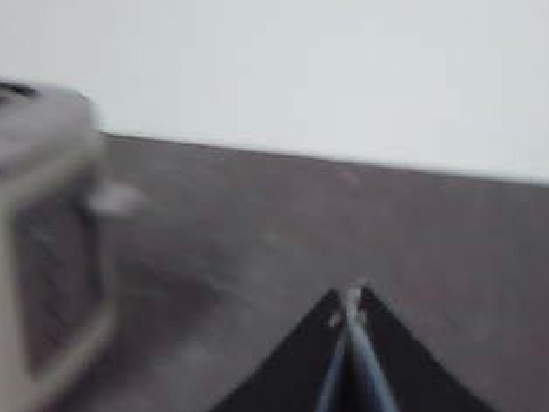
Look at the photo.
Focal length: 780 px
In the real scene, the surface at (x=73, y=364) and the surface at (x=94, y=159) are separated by 12.3 cm, point to point.
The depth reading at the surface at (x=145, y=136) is 91.3 cm.
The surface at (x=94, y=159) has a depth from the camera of 47.5 cm.
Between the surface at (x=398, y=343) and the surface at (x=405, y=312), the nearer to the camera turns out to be the surface at (x=398, y=343).
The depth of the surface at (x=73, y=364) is 48.9 cm.
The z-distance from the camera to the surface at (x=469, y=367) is 52.6 cm.
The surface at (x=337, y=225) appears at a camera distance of 71.3 cm.
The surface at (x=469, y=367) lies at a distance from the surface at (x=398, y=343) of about 44.3 cm.
